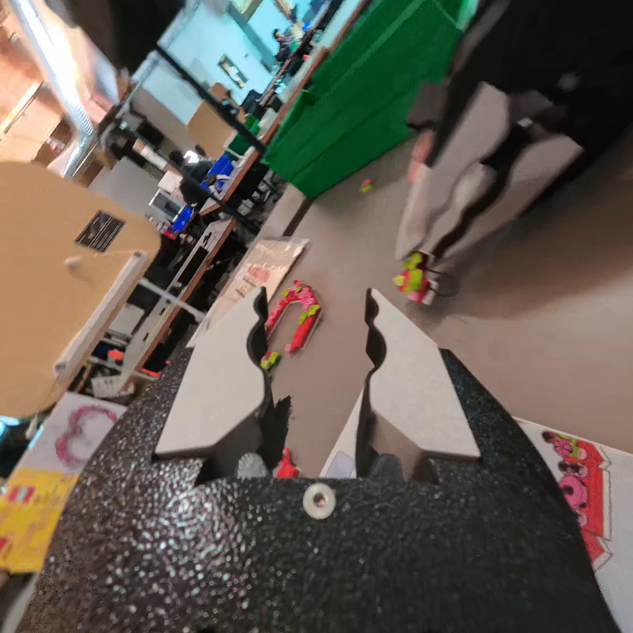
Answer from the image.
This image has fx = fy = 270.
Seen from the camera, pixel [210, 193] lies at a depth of 145.6 cm.
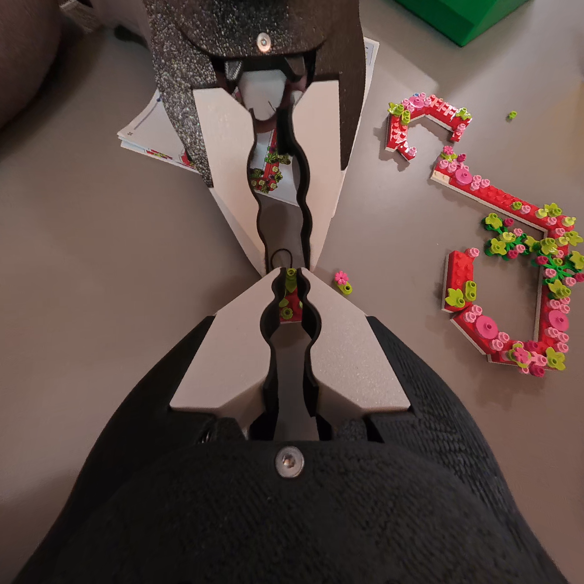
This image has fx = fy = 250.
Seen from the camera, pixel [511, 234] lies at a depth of 19.9 cm.
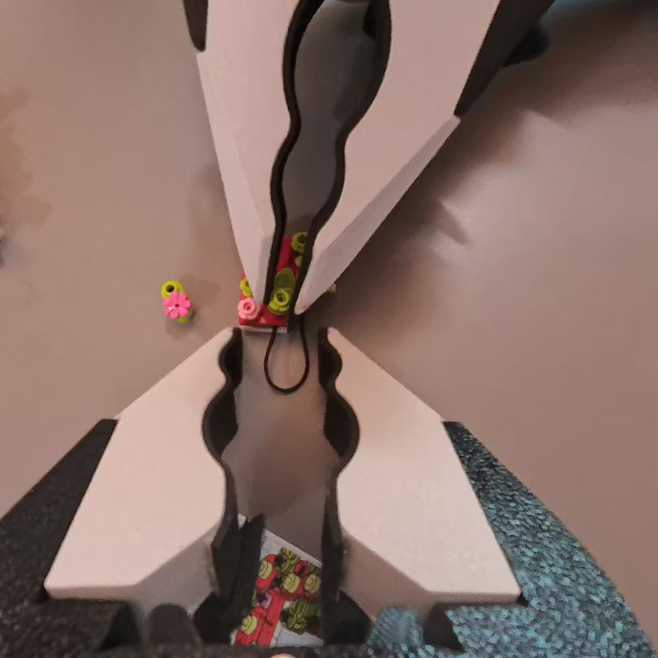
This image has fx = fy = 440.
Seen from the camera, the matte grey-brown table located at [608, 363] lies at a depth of 15.7 cm.
